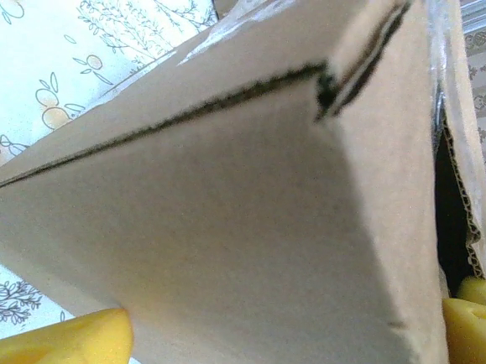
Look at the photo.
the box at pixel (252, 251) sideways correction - left: 0.5 cm
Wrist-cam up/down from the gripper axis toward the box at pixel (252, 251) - up
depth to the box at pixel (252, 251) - 5.5 cm
